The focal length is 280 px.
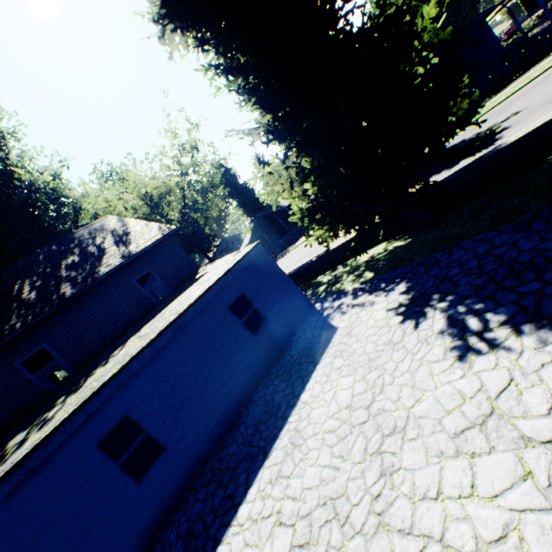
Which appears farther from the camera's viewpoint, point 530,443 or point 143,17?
point 143,17

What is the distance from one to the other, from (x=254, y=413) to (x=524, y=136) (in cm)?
1085

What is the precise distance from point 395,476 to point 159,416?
621 centimetres

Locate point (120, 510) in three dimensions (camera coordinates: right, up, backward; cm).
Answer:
(-364, -547, -645)

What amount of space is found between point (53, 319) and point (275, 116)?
11398mm

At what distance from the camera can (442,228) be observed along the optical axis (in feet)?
27.9

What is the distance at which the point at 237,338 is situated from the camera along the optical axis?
9.48 metres

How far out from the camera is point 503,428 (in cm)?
323

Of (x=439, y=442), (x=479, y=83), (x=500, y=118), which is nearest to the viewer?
(x=439, y=442)

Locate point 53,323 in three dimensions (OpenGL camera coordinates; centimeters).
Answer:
(-878, -189, -1091)

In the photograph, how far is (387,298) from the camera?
753 centimetres

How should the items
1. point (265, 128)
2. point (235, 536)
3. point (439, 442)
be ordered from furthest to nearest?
point (265, 128) → point (235, 536) → point (439, 442)

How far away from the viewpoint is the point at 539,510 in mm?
2525

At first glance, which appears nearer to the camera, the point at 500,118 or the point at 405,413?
the point at 405,413

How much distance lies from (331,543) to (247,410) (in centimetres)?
493

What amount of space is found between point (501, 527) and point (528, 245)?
4.85 metres

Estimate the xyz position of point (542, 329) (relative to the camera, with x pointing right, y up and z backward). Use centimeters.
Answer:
(370, -73, -382)

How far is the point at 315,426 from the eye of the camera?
5555mm

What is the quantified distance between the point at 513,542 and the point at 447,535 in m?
0.58

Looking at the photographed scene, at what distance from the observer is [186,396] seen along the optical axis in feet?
26.3

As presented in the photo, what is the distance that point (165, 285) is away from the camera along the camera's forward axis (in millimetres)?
13766

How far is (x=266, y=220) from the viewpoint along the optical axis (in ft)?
146

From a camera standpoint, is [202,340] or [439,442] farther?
[202,340]
